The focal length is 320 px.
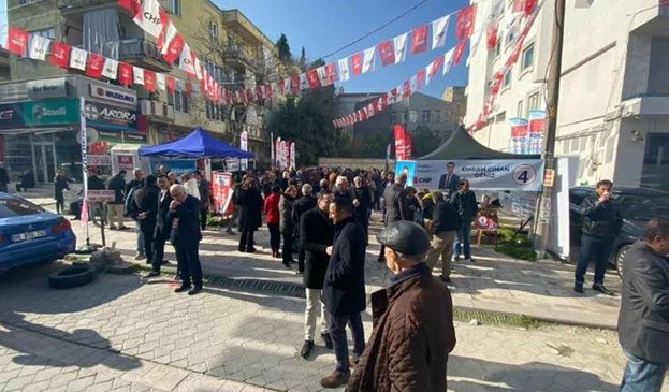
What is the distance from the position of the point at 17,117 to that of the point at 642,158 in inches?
1108

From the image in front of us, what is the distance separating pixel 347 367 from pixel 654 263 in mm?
2611

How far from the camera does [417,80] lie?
436 inches

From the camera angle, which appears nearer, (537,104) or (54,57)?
(54,57)

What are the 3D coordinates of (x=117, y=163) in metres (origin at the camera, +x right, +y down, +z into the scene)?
(-7.24, -1.08, 10.78)

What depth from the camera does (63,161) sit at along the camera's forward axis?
17.9m

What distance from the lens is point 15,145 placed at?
1863 centimetres

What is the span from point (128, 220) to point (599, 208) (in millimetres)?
12298

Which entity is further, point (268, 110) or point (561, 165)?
point (268, 110)

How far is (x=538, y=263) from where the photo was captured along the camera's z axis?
7038 millimetres

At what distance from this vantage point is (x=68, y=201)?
11.2 metres

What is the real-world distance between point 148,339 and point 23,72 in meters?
24.5

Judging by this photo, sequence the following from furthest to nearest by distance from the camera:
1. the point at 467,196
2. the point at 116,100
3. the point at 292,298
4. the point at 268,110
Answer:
1. the point at 268,110
2. the point at 116,100
3. the point at 467,196
4. the point at 292,298

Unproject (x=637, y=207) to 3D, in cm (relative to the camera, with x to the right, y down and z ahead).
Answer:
(627, 24, 669)

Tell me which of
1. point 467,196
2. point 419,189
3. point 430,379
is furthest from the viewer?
point 419,189

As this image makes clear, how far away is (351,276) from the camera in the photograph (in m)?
3.00

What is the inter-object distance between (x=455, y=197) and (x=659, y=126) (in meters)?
9.19

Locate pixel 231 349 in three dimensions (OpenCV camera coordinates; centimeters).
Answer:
(-118, 176, 371)

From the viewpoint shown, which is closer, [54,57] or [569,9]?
[54,57]

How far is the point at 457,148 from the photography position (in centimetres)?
900

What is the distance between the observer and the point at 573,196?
8118mm

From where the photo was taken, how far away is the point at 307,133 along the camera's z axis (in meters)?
34.2

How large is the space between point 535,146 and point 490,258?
614 centimetres
